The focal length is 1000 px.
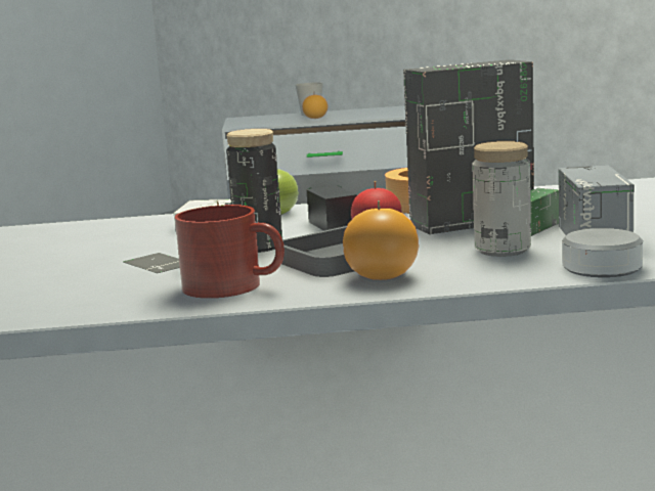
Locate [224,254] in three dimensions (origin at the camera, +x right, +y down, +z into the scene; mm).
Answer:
(-109, 9, 1068)

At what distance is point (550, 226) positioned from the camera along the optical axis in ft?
4.227

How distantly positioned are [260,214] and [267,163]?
0.210 feet

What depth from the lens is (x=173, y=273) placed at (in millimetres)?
1187

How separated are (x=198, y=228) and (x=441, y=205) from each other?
0.365 meters

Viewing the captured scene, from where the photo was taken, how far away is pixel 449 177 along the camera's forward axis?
50.57 inches

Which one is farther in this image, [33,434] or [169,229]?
[33,434]

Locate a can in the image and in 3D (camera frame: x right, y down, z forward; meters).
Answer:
(602, 253), at (0.289, 0.008, 1.053)

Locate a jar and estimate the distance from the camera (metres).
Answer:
(501, 198), 1.146 metres

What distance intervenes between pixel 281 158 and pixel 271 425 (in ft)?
2.712

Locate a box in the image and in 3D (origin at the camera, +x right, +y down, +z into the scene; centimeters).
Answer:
[452,132], at (15.9, -14.3, 127.2)

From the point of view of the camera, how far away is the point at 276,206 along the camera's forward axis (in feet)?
4.116

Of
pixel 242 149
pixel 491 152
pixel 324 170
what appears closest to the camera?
pixel 491 152

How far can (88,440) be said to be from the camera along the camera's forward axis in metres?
2.533

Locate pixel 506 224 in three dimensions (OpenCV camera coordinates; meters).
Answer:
(0.205, -0.024, 1.153)

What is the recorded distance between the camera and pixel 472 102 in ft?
4.175

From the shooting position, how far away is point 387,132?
9.731ft

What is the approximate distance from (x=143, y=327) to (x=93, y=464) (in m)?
1.492

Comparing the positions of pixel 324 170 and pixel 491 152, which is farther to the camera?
pixel 324 170

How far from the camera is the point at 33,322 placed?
1034mm
